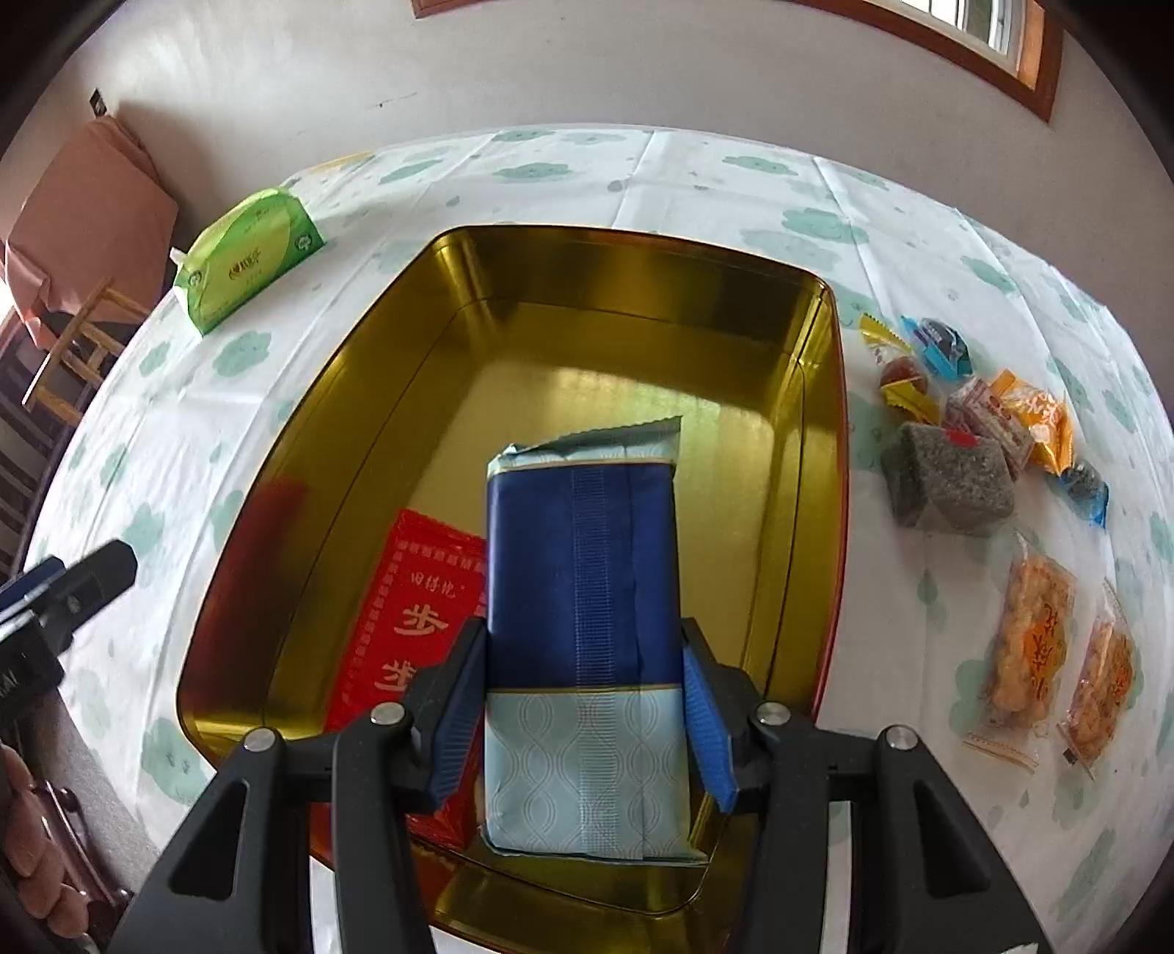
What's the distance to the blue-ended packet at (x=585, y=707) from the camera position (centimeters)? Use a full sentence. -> The blue-ended packet at (x=585, y=707) lies at roughly 9.4 cm from the camera.
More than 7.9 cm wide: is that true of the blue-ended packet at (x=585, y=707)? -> no
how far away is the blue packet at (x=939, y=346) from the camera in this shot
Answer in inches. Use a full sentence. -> The z-distance from the camera to the blue packet at (x=939, y=346) is 6.3 in.
